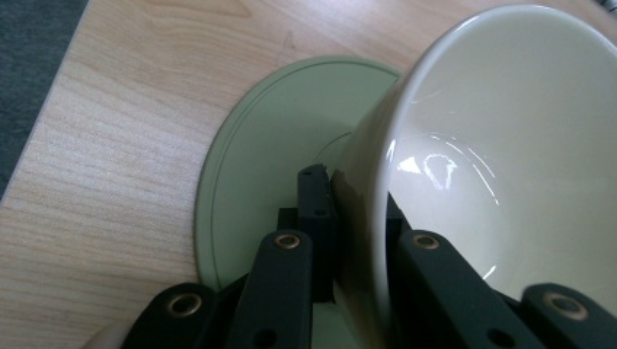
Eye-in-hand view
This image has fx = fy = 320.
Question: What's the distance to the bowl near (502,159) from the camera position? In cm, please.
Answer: approximately 16.7 cm

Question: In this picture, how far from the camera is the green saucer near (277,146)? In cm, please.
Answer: approximately 12.7 cm

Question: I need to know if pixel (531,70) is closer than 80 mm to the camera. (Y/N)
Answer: N

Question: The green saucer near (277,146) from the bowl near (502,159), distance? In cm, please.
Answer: approximately 12.2 cm

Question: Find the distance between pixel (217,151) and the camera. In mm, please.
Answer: approximately 116 mm

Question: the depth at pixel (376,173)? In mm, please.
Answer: approximately 74 mm

